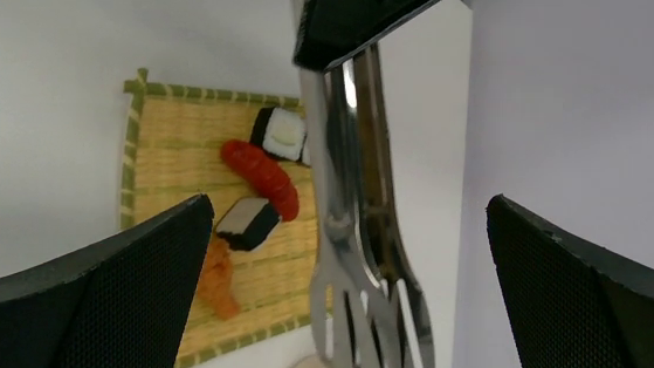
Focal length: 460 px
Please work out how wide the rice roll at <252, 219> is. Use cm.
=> 4.4 centimeters
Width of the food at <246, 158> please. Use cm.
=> 2.7 centimeters
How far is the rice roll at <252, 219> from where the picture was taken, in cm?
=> 35.2 centimeters
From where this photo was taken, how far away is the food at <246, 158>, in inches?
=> 14.5 inches
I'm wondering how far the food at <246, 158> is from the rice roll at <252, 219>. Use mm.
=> 50 millimeters
